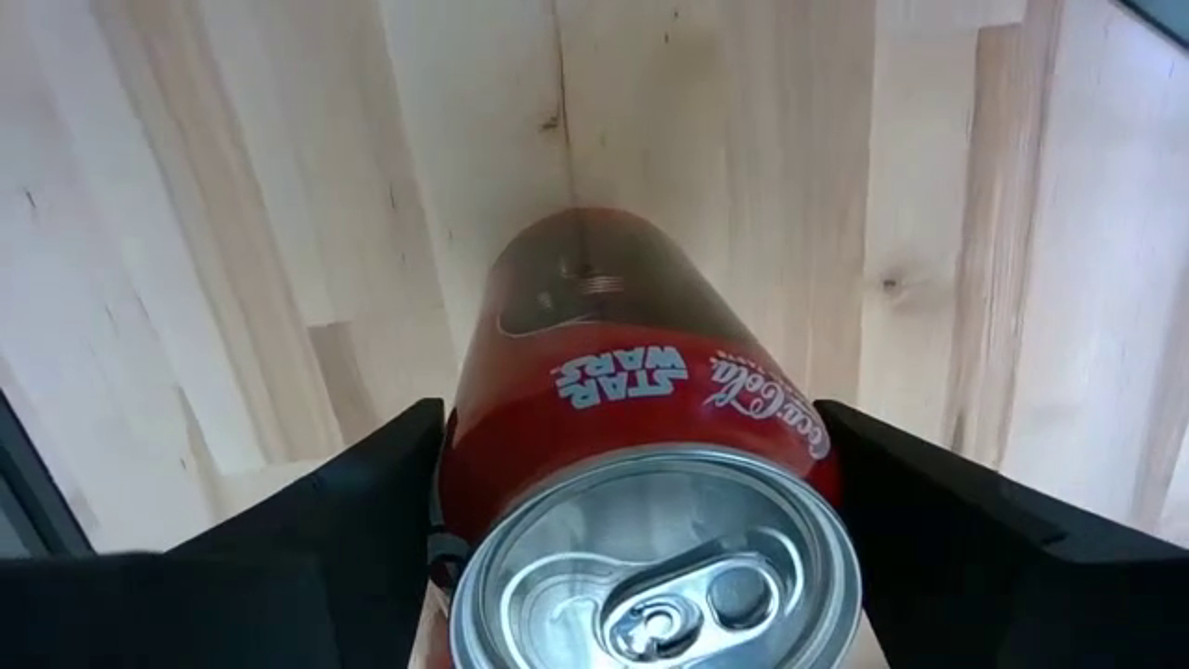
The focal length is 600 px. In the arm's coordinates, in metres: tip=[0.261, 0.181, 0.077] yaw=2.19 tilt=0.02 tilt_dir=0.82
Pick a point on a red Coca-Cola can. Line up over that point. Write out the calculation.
Red Coca-Cola can: pixel (632, 354)
Spot straight below the gripper: (649, 430)
Gap right in the picture ≈ -0.006 m
Gap up in the picture ≈ 0.025 m
Picture right, in the arm's axes = (cos(yaw), sin(yaw)) = (cos(2.19), sin(2.19)) = (-0.580, 0.814)
Picture up, in the arm's axes = (-sin(yaw), cos(yaw)) = (-0.814, -0.580)
Move = gap right * picture right + gap up * picture up = -0.006 * (-0.580, 0.814) + 0.025 * (-0.814, -0.580) = (-0.017, -0.019) m
Goal = tip + move = (0.261, 0.181) + (-0.017, -0.019) = (0.244, 0.162) m
Length of the move = sqrt((-0.017)^2 + (-0.019)^2) = 0.025 m
Lined up to begin with (within 0.02 m)? 0.025 >= 0.02, so no
